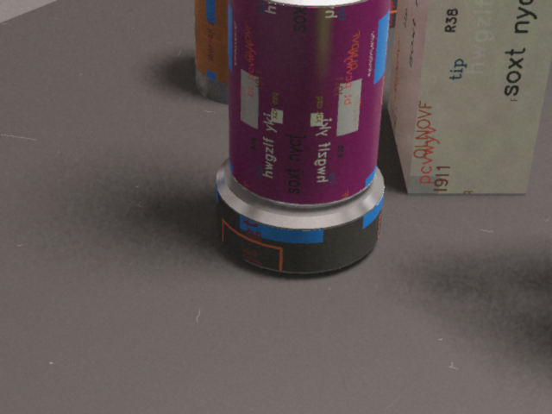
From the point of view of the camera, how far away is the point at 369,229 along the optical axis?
518 mm

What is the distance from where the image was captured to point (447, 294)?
507mm

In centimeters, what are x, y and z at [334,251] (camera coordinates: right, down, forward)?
(2.8, 2.1, 50.8)

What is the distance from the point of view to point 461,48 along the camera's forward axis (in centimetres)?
52.9

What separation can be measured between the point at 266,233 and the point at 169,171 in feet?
0.366

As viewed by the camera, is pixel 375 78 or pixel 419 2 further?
pixel 419 2

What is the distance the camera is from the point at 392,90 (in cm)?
63.5

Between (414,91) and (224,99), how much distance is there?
146 mm

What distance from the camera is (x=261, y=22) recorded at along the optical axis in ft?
1.482

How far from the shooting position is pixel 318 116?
47.0 centimetres

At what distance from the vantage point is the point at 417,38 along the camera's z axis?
0.548 m

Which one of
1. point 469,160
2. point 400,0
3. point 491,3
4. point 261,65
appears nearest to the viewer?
point 261,65

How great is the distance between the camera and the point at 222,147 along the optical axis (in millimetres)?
615

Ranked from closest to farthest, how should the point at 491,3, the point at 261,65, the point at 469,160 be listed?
the point at 261,65 → the point at 491,3 → the point at 469,160

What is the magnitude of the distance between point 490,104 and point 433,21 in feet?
0.190

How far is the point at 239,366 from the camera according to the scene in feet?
1.519

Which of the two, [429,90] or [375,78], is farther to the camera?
[429,90]

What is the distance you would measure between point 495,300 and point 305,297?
91 mm

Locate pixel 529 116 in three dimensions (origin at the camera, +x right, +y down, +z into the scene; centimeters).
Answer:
(13.3, -4.8, 55.2)

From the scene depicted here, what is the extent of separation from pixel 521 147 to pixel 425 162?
5.2 centimetres

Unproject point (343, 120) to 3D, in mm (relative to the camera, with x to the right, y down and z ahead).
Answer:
(31, -39, 476)

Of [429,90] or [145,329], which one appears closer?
[145,329]

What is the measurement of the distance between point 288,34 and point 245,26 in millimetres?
22
